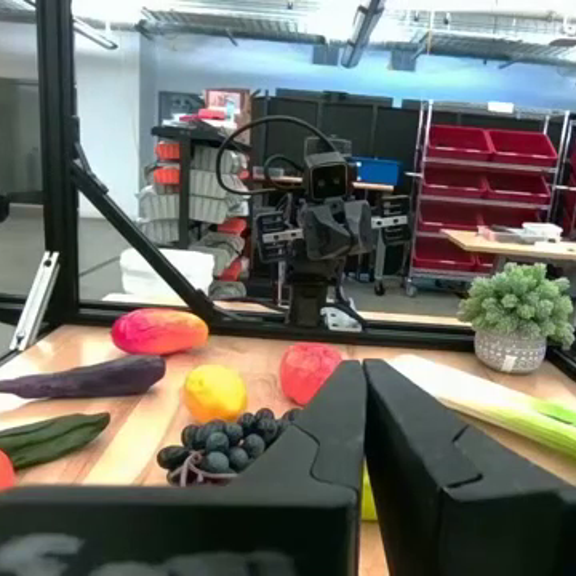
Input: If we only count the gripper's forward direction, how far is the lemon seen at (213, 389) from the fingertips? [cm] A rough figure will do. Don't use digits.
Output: Thirty-two centimetres
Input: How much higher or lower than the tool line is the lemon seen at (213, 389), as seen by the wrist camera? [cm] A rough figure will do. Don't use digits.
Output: Twenty centimetres down
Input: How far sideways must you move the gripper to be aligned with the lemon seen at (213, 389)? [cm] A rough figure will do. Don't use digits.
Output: Ten centimetres to the left
